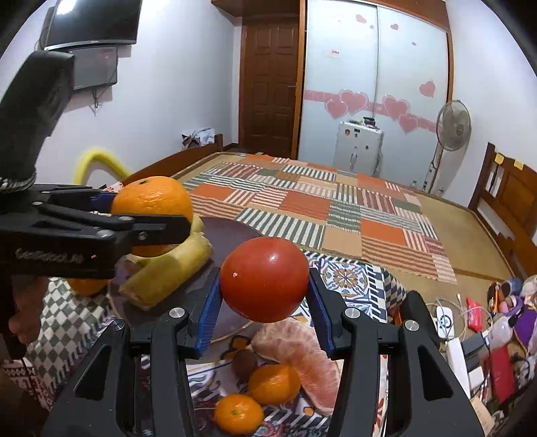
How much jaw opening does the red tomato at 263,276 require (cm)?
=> 4.3 centimeters.
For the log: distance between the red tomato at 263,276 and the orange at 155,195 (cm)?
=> 8.7 centimeters.
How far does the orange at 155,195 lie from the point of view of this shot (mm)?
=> 120 millimeters.
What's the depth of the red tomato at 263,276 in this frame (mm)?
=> 90 millimeters.
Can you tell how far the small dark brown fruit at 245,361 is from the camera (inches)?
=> 5.7 inches.
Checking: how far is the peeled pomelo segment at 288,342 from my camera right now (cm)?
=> 15.1 centimeters.
